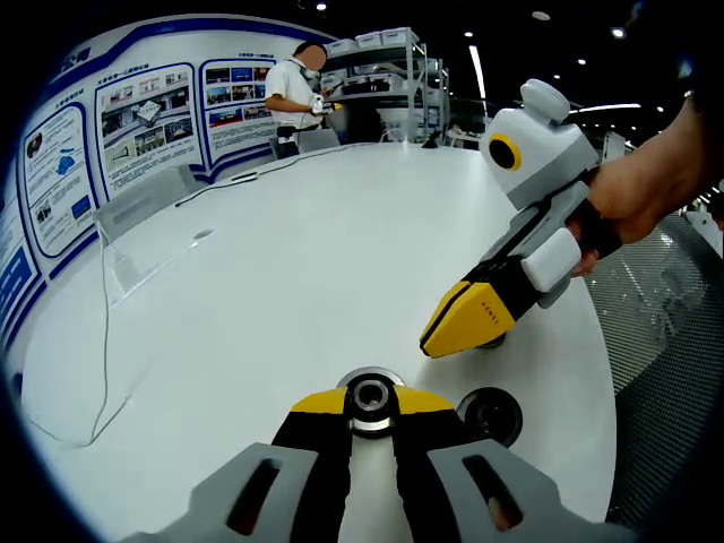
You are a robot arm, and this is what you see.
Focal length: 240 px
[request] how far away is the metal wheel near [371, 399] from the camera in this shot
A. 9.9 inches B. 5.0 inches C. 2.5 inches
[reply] B
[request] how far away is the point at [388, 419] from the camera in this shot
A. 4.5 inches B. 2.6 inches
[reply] A
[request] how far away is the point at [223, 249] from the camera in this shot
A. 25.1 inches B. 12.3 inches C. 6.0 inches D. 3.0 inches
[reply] B
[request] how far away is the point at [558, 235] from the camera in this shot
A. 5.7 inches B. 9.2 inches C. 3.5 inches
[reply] C
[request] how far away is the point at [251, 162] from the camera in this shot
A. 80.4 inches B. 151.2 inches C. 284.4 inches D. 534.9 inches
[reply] A
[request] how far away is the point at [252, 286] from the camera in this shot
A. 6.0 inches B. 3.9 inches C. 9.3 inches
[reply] C
